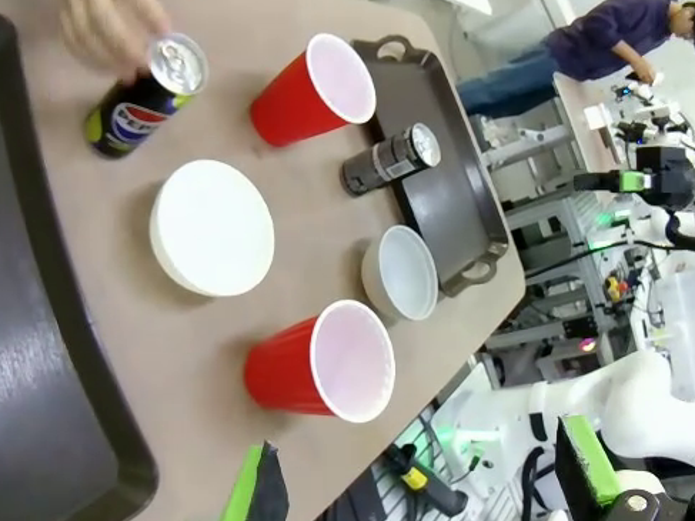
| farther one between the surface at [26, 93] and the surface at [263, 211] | The surface at [263, 211] |
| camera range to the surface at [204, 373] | 42 cm |
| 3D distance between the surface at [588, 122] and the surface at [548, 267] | 75 cm |
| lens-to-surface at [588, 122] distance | 206 cm |
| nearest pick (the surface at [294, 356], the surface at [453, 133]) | The surface at [294, 356] |
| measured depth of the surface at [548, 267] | 244 cm |
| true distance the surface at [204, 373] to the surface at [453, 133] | 64 cm |
